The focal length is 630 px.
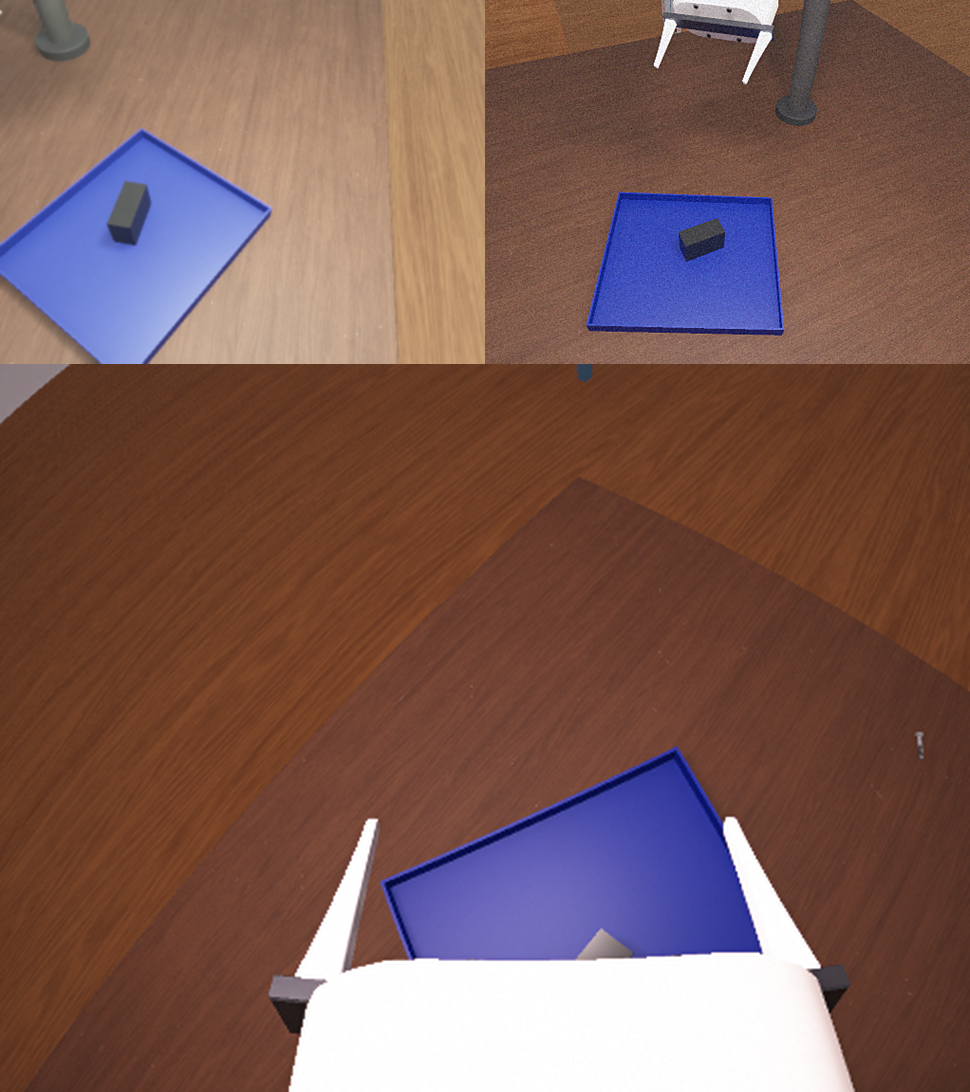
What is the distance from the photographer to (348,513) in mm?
1630

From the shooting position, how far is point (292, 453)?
1.83 meters

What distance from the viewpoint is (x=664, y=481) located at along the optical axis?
1497mm

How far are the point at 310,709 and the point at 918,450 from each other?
6.160 ft

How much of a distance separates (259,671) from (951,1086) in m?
1.47

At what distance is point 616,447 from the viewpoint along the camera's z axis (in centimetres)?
158.6

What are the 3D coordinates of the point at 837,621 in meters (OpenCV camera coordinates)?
(0.348, -0.106, 0.544)

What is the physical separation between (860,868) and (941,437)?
185.1cm

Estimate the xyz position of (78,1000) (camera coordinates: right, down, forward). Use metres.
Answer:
(-0.931, 0.605, 1.118)

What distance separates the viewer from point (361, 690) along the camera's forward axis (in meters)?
0.60

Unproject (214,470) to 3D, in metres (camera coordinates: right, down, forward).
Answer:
(-0.933, -0.870, 1.880)

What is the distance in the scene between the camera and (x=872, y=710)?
49.7 cm

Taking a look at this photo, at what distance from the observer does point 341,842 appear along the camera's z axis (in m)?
0.53

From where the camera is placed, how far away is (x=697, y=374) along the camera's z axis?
1717mm

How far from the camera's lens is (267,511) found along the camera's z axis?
1.71m

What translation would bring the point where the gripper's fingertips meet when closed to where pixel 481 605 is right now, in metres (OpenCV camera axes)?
(-0.021, -0.148, 0.462)

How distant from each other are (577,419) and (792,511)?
26.98 inches

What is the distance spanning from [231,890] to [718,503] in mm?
1421

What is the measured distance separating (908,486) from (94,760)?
7.625ft
